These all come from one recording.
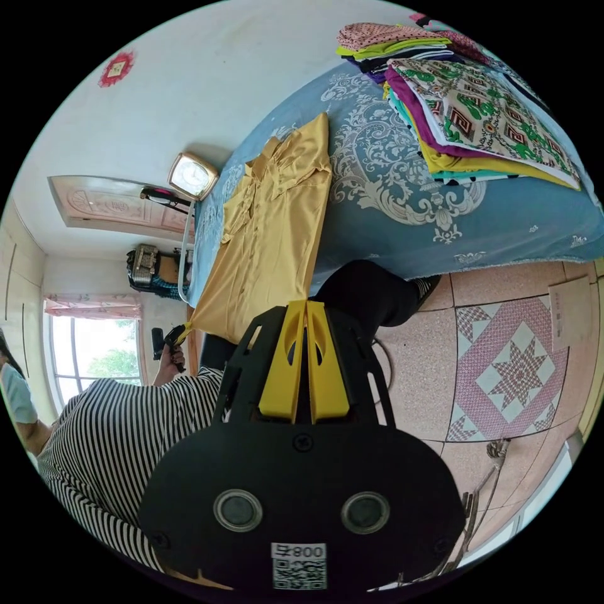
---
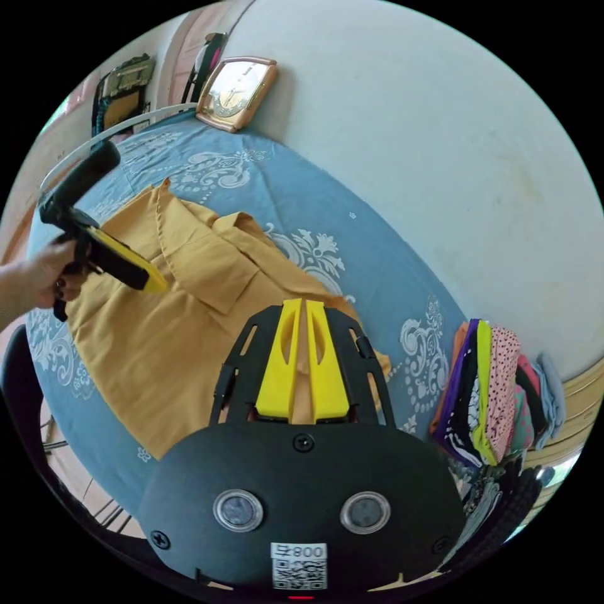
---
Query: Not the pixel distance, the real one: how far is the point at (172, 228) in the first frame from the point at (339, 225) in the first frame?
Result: 118.1 in
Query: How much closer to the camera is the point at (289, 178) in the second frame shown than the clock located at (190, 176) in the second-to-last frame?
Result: 24.7 in
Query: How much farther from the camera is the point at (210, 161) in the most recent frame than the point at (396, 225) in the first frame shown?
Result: 5.0 in
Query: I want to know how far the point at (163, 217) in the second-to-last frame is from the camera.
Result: 71.3 in
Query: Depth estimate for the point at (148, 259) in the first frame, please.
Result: 87.5 in
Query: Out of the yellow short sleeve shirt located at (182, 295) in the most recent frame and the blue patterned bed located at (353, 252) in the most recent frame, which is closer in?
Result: The yellow short sleeve shirt
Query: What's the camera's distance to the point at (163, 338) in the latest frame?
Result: 9.7 in
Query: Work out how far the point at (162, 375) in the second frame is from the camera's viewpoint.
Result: 8.8 in
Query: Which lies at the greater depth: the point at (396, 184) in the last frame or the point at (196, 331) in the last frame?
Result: The point at (396, 184) in the last frame
